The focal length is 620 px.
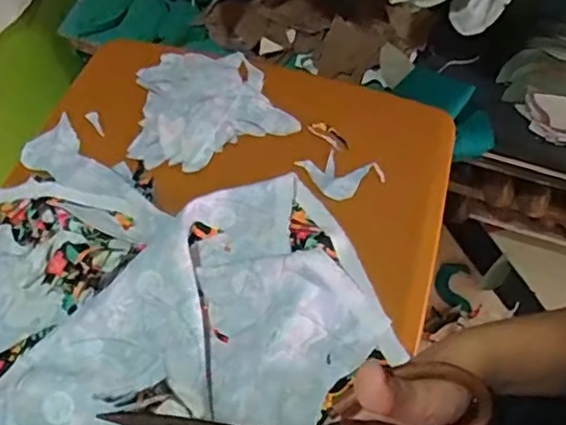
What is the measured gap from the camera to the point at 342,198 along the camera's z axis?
0.69 meters

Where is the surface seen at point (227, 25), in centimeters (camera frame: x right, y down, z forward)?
(-8.0, -28.0, 93.0)

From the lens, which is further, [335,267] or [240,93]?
[240,93]

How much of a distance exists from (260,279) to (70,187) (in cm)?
24.8

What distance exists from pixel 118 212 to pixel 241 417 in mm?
269

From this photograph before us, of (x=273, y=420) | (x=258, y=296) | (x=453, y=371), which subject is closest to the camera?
(x=453, y=371)

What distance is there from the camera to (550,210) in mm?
1006

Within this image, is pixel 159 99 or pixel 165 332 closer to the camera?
pixel 165 332

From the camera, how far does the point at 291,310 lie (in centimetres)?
60.4

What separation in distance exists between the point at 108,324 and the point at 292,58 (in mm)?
486

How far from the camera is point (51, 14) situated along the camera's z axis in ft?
3.45

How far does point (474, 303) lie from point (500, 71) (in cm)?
64.6

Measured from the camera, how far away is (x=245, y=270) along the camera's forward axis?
24.36 inches

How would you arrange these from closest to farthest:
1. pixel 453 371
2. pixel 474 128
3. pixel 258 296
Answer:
pixel 453 371
pixel 258 296
pixel 474 128

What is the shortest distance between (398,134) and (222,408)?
358mm

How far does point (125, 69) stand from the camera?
79.8 cm

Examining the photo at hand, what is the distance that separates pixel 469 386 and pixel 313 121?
468mm

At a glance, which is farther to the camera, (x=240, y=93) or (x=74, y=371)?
(x=240, y=93)

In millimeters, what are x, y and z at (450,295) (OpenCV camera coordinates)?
(379, 186, 1360)

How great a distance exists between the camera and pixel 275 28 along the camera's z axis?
0.91m

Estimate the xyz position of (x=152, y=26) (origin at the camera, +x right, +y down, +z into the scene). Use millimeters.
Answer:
(-202, -293, 994)

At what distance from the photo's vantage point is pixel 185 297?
2.003ft

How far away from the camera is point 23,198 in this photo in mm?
700
